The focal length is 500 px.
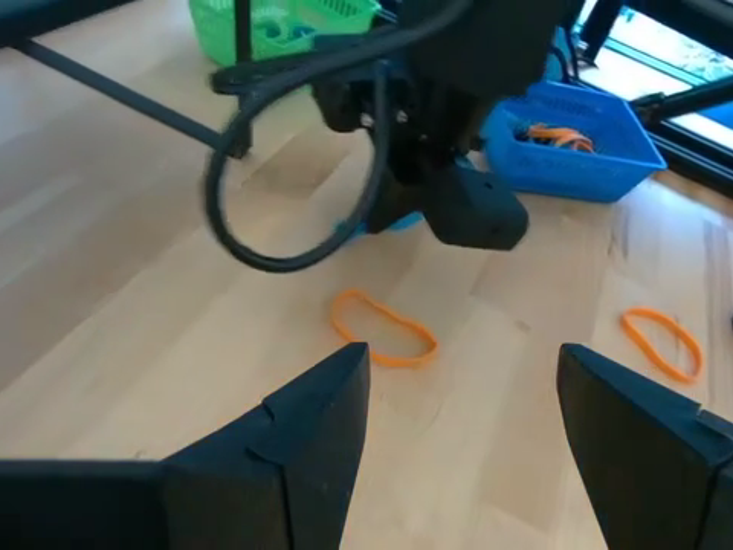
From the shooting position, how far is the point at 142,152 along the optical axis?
1.250 feet

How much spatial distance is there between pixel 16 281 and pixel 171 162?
0.432ft

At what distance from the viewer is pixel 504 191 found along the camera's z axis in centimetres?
28.0

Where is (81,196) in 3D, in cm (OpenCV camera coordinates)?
(-18.6, -5.2, 34.4)

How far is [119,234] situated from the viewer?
0.33 meters

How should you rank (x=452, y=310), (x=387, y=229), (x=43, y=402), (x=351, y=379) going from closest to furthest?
(x=351, y=379)
(x=43, y=402)
(x=452, y=310)
(x=387, y=229)

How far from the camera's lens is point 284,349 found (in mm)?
299

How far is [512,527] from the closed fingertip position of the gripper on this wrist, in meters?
0.19

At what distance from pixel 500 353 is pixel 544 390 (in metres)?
0.04

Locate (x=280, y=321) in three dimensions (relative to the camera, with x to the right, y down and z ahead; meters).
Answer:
(-0.052, 0.029, 0.310)

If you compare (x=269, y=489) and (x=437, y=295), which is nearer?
(x=269, y=489)

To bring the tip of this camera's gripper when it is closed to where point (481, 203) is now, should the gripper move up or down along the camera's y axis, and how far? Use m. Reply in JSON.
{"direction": "up", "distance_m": 0.058}

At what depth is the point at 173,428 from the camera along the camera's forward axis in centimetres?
25.9

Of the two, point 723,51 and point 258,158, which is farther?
point 723,51

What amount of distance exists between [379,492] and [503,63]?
21.3 cm

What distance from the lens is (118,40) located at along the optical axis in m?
0.47

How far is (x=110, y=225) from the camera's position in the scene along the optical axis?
334 millimetres

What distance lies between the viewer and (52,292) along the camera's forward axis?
296 mm

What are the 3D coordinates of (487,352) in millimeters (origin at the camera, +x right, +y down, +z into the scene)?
(81, 51, 322)

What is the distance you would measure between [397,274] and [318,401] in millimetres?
278

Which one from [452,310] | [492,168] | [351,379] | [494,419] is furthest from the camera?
[492,168]

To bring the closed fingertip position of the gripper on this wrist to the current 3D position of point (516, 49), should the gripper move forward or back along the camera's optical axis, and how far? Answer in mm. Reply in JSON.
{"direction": "forward", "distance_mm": 86}

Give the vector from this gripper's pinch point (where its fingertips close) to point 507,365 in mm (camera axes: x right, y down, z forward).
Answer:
(72, 40, 210)

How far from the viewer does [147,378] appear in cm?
27.4

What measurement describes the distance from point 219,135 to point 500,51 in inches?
10.67

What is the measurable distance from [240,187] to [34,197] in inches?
4.97

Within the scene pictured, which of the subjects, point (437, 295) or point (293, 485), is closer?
point (293, 485)
